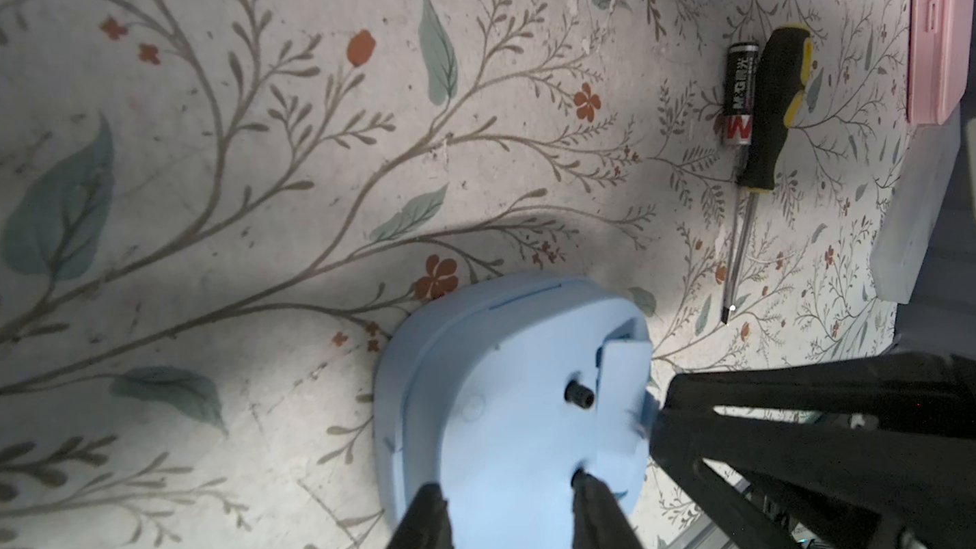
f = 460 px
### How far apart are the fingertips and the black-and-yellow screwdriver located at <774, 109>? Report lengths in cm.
Close to 22.9 centimetres.

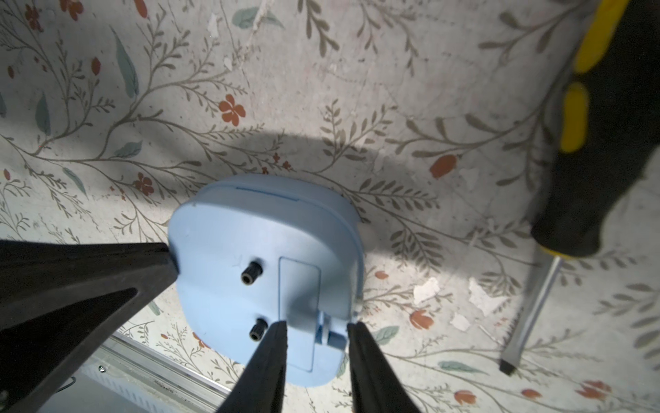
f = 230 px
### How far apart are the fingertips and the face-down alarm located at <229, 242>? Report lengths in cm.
Close to 5.3 centimetres.

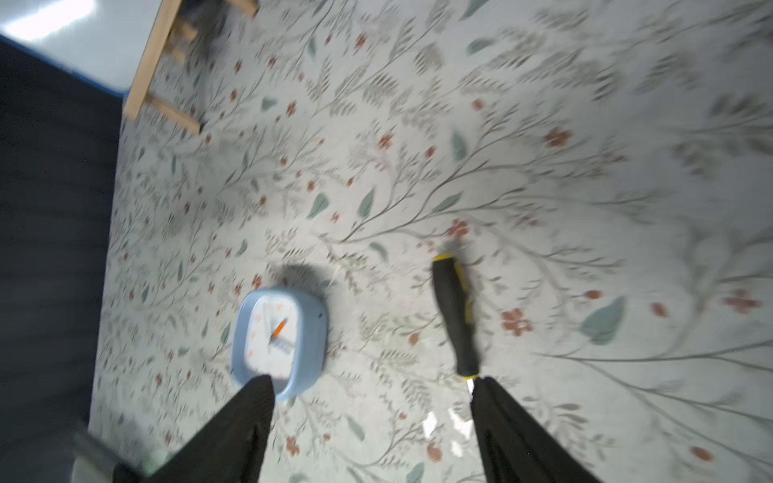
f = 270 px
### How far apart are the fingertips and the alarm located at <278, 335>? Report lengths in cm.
Close to 21.9 centimetres.

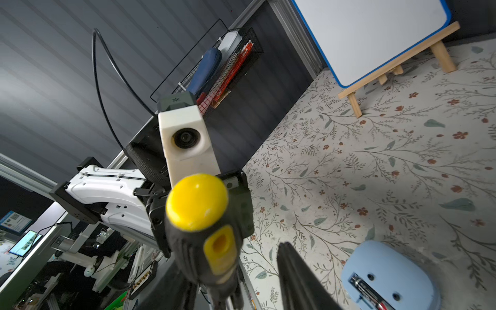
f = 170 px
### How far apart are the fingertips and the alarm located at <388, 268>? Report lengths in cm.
Close to 26.9 centimetres.

